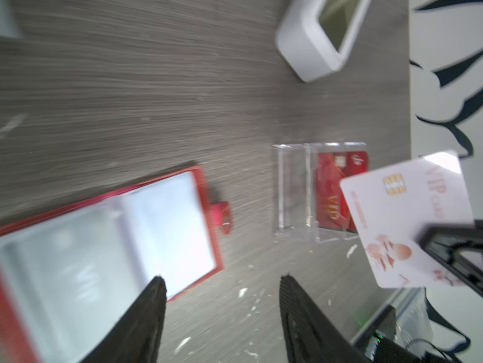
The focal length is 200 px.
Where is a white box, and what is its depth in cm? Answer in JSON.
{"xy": [313, 41], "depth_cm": 20.9}
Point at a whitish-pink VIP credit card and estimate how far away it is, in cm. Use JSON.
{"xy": [407, 219], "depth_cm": 12.2}
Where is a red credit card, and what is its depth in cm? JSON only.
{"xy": [331, 191], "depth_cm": 23.3}
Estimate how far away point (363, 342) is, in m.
0.362
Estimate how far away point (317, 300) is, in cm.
29.8
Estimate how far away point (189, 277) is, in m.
0.188
